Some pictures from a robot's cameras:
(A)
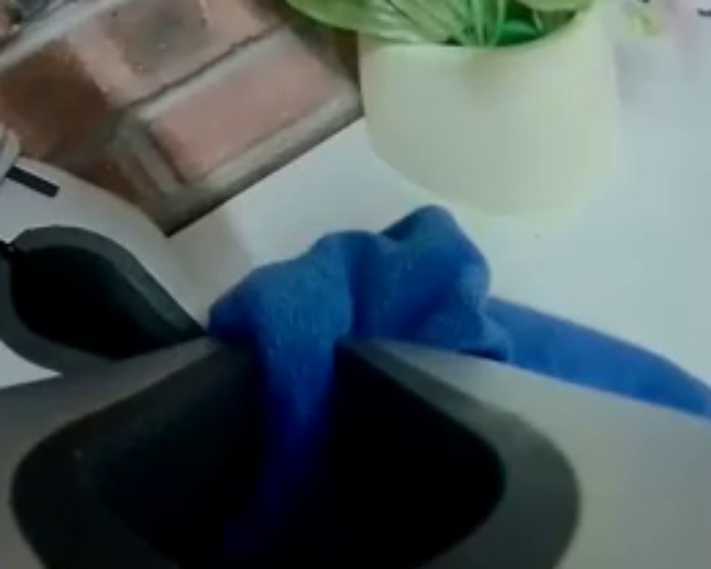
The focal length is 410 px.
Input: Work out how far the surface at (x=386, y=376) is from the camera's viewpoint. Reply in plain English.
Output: The surface at (x=386, y=376) lies at roughly 96 millimetres from the camera.
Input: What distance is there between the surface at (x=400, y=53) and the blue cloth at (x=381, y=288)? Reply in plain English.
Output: Straight-line distance, the surface at (x=400, y=53) to the blue cloth at (x=381, y=288): 95 millimetres.
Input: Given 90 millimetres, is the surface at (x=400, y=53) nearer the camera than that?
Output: no
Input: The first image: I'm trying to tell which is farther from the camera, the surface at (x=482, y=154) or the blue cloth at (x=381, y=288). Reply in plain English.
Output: Between the blue cloth at (x=381, y=288) and the surface at (x=482, y=154), the one that lies farther from the camera is the surface at (x=482, y=154).
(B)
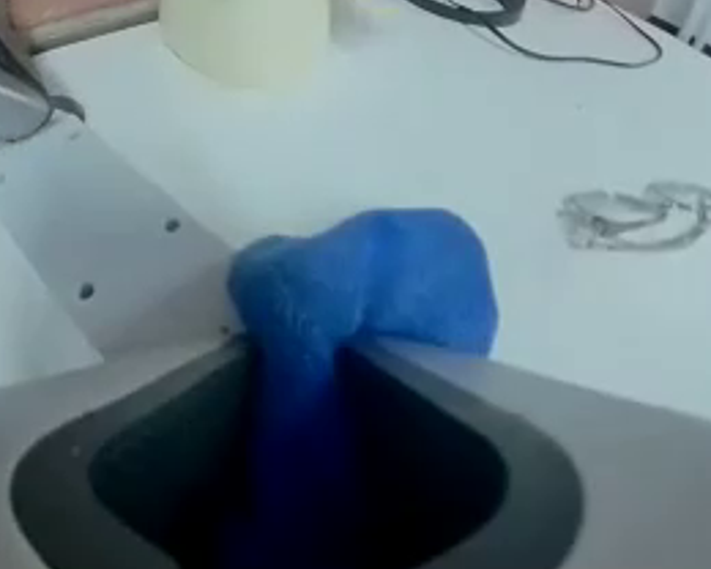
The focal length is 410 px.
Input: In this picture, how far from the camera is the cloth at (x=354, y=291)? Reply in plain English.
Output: From the lens, the cloth at (x=354, y=291) is about 114 millimetres away.
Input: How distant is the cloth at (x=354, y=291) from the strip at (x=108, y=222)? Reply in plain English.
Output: In the real scene, the strip at (x=108, y=222) and the cloth at (x=354, y=291) are separated by 93 millimetres, point to point.
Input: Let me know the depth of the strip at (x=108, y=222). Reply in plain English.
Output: In this image, the depth of the strip at (x=108, y=222) is roughly 134 millimetres.
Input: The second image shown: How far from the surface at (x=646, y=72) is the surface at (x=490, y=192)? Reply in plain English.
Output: The distance of the surface at (x=490, y=192) from the surface at (x=646, y=72) is about 310 millimetres.
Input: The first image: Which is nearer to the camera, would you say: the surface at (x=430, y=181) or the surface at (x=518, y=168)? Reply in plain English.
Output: When the surface at (x=430, y=181) and the surface at (x=518, y=168) are compared by distance to the camera, the closer is the surface at (x=518, y=168).
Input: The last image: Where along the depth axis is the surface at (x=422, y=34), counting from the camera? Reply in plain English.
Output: The image puts the surface at (x=422, y=34) at a depth of 309 millimetres.
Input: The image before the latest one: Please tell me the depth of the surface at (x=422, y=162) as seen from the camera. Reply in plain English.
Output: The camera is separated from the surface at (x=422, y=162) by 188 millimetres.
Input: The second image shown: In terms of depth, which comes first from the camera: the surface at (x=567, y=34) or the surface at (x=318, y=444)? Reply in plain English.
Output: Of the surface at (x=567, y=34) and the surface at (x=318, y=444), the camera is closer to the surface at (x=318, y=444).
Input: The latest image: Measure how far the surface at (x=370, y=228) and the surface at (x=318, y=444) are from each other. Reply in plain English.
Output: A string stretched from the surface at (x=370, y=228) to the surface at (x=318, y=444) would measure 61 millimetres.
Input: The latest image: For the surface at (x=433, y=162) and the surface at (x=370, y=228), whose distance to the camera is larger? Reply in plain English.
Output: Comparing how far the surface at (x=433, y=162) and the surface at (x=370, y=228) are from the camera, the farther is the surface at (x=433, y=162).
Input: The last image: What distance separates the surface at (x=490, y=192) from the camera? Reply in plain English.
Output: Looking through the camera, the surface at (x=490, y=192) is about 221 millimetres away.
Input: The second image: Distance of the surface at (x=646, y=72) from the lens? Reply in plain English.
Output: The surface at (x=646, y=72) is at a depth of 350 millimetres.
